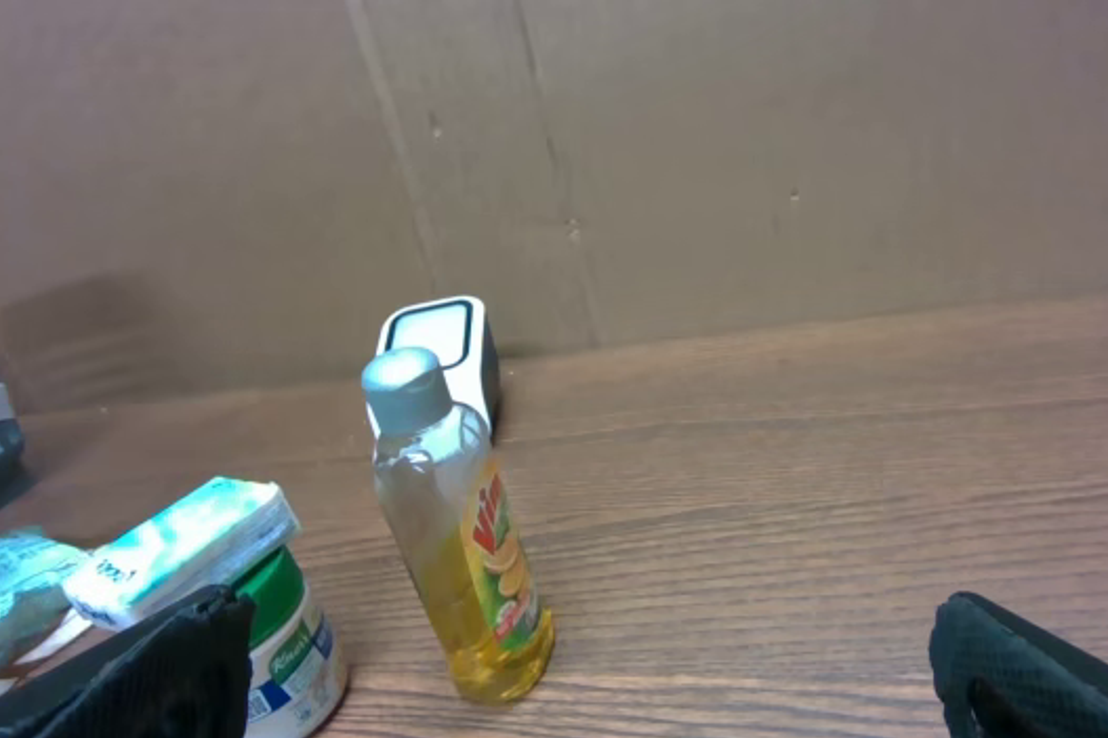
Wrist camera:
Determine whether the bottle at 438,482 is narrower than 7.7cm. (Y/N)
Y.

